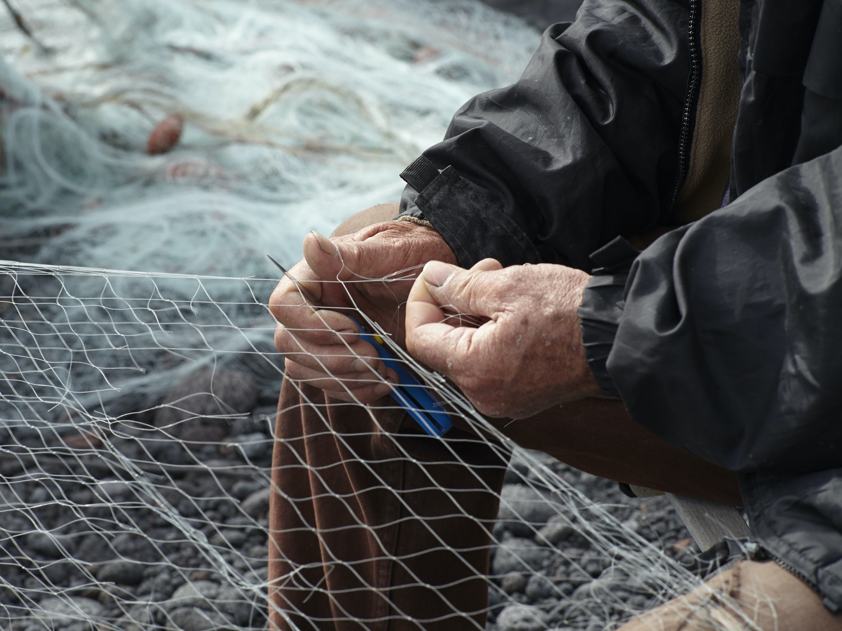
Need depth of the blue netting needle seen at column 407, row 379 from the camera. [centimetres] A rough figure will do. Approx. 75 cm
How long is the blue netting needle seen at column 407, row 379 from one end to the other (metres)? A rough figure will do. Approx. 0.15 m
